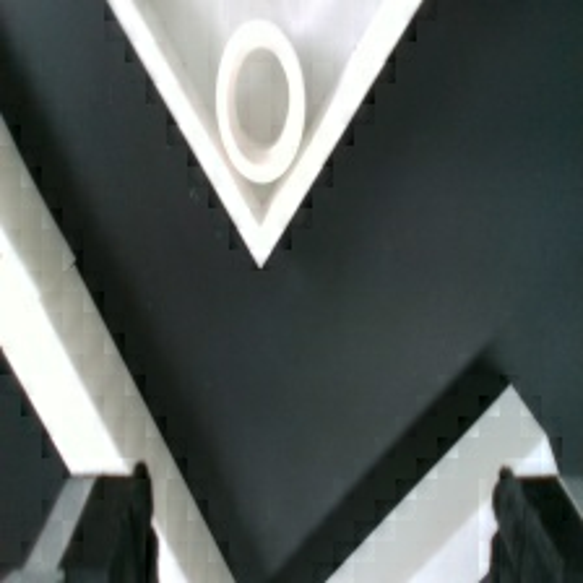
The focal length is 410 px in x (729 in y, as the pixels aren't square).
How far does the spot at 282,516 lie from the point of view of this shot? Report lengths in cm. 21.3 centimetres
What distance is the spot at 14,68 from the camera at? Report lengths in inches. 6.8 inches
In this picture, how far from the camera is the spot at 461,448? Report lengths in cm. 20.1 centimetres
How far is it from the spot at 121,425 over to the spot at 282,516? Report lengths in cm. 8.4 centimetres
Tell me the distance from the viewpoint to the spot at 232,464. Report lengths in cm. 20.7 centimetres
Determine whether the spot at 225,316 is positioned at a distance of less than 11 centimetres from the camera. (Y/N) N
